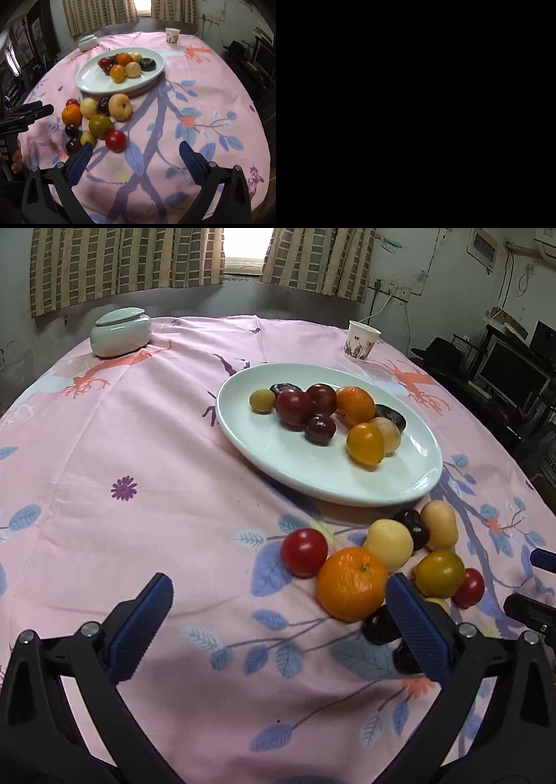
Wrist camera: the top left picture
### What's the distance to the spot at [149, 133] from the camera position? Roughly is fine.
Roughly 17 centimeters

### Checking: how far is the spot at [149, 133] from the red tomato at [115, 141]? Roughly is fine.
Roughly 6 centimeters

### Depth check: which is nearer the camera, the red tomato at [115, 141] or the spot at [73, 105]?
The red tomato at [115, 141]

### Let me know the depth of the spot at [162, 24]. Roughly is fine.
Roughly 83 centimeters

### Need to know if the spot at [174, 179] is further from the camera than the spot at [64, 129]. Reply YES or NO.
NO

